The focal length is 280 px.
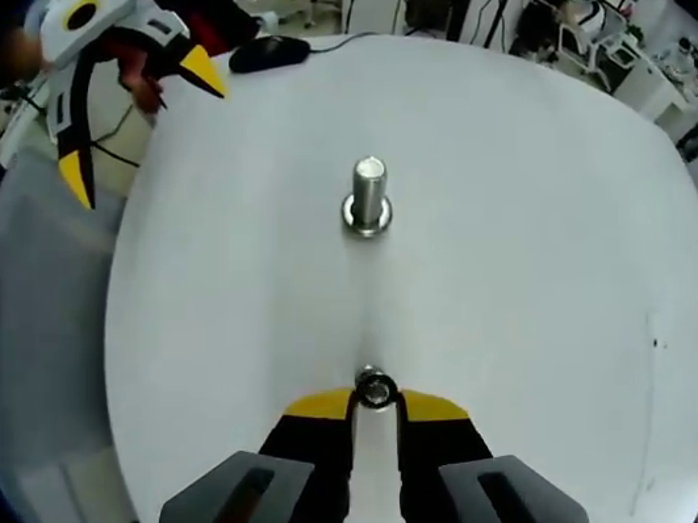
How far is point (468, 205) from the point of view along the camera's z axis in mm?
213

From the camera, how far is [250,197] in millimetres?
219

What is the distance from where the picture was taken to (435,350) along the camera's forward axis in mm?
176

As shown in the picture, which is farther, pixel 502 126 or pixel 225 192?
pixel 502 126

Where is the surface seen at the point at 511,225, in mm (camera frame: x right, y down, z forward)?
(138, -32, 207)

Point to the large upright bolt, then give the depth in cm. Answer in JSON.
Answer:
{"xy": [367, 195], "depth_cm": 15.8}

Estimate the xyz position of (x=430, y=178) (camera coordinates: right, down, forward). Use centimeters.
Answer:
(6.8, -7.1, 22.2)

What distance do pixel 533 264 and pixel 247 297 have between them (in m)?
0.226

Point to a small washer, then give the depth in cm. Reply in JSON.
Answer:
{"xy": [373, 386], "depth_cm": 12.0}

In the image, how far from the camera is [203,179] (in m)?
0.229

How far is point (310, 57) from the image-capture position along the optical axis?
0.962 ft

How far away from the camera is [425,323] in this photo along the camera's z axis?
0.599 ft

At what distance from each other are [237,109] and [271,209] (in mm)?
151

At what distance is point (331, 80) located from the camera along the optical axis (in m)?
0.271

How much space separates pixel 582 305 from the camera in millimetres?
180

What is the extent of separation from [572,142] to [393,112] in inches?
9.38

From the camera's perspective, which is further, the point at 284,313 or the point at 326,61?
the point at 326,61

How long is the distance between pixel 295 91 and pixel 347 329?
257 mm
